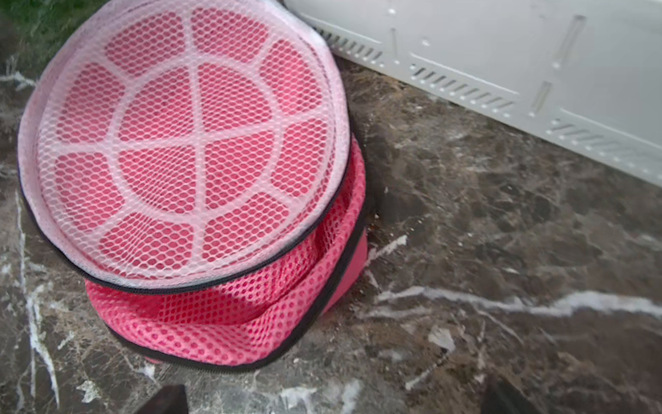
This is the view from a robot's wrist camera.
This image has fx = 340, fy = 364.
Of the spot at (450, 105) and the spot at (661, 312), the shallower in depth is the spot at (661, 312).
Of the spot at (497, 83) and the spot at (93, 360), the shallower in depth is the spot at (497, 83).
The scene depth at the spot at (288, 81) is 19.9 cm.
In camera coordinates, the spot at (70, 144) has a depth of 18.9 cm.
The spot at (145, 193) appears at a camera distance of 18.4 cm.
The distance from the spot at (93, 360) to the spot at (497, 83) is 28.6 cm.
